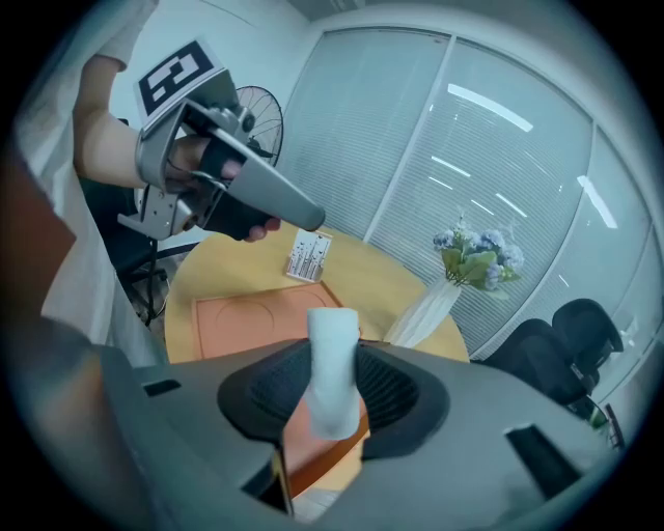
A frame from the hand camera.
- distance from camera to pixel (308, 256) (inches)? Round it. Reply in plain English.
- Roughly 17 inches from the viewpoint.
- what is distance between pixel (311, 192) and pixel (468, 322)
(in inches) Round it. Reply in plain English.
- Somewhere around 56 inches.
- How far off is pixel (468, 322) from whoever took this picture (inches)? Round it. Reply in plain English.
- Somewhere near 31 inches.
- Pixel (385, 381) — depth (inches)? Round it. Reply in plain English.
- It's about 3 inches away.
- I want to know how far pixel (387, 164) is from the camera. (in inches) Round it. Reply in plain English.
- I'd say 32 inches.
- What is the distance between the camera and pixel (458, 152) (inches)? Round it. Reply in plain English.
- Roughly 24 inches.
